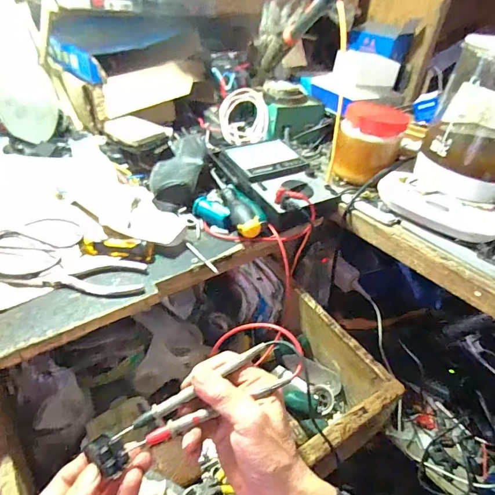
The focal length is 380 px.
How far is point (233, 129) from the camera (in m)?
0.668
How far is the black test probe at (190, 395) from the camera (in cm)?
32.7
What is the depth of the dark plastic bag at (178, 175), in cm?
53.7
